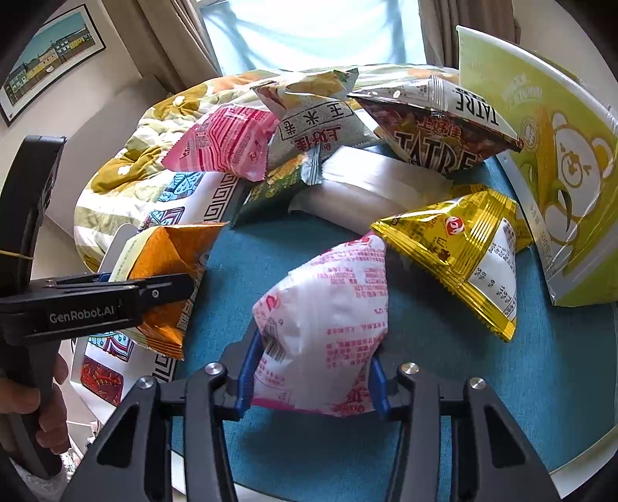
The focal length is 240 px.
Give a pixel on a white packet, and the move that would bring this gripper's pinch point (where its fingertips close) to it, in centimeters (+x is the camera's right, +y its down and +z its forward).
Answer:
[371, 189], offset (3.8, -8.2, 1.1)

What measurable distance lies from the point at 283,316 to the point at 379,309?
38mm

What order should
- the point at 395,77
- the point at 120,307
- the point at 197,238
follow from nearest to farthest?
the point at 120,307, the point at 197,238, the point at 395,77

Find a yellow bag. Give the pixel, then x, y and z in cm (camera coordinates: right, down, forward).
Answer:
(464, 255), at (7.2, -0.4, 9.3)

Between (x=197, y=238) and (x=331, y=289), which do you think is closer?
(x=331, y=289)

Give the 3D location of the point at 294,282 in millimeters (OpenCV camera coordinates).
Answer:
(-5, 7, 90)

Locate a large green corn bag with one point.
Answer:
[549, 162]

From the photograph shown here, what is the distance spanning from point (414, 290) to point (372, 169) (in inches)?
3.33

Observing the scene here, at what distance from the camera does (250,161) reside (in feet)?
0.66

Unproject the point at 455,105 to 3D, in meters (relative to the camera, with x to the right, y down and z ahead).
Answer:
(0.093, -0.100, 0.104)

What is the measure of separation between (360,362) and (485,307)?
0.204 feet

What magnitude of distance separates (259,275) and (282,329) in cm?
8.9

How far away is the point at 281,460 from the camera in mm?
104

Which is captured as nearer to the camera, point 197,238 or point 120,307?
point 120,307

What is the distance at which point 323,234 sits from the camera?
0.566 ft

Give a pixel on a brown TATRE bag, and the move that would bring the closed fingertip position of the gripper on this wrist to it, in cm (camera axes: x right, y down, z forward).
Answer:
(444, 131), offset (8.5, -12.0, -1.4)

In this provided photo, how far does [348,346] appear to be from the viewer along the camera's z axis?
0.09 meters

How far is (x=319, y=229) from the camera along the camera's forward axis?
0.17m

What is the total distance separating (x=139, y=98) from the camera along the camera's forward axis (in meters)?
0.84

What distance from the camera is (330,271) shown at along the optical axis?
0.09m

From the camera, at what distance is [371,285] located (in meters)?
0.09
